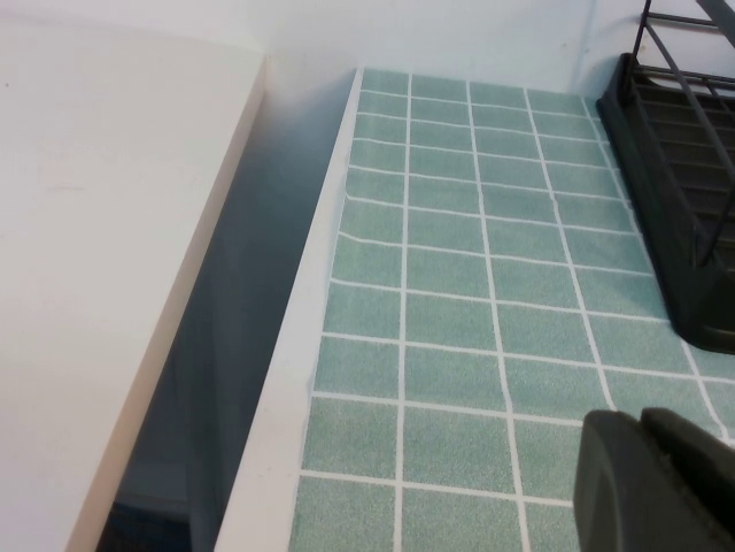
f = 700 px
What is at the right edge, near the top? a black rack
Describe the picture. A green surface with a white grid holds a black rack, with a plain white surface across a gap to the left and dark gripper fingers at the lower right.
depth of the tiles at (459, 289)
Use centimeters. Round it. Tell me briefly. Seen from the camera, the tiles at (459, 289) lies at a depth of 41 cm.
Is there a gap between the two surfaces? Yes, there is a gap between them.
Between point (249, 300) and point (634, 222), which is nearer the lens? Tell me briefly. Looking at point (634, 222) and point (249, 300), what sits nearer the lens is point (634, 222).
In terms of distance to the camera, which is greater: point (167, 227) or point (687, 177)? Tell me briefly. Comparing how far point (167, 227) and point (687, 177) are from the camera, the farther is point (687, 177).
